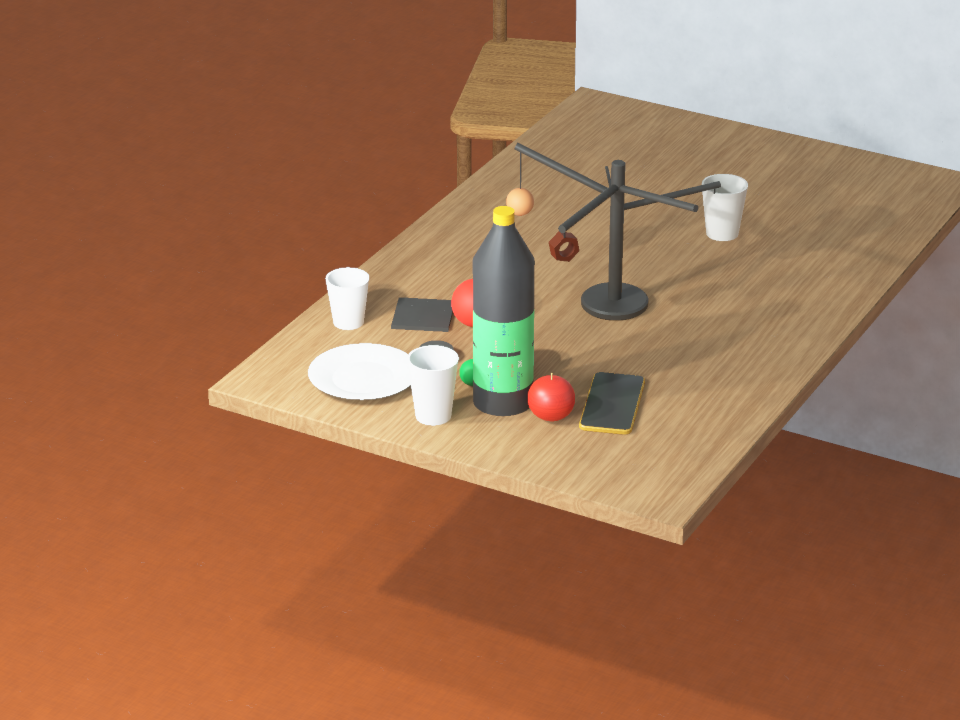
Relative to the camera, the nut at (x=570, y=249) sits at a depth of 4.06 m.
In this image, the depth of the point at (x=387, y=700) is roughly 4.36 m.
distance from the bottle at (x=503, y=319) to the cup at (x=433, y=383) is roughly 0.14 m
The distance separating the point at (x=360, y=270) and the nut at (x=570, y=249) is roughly 0.34 m.
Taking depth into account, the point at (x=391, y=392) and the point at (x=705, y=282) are 0.60 m apart.
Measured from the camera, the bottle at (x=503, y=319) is 3.88 m away.
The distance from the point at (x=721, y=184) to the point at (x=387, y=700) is 0.97 m.
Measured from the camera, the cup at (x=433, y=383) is 3.90 m away.
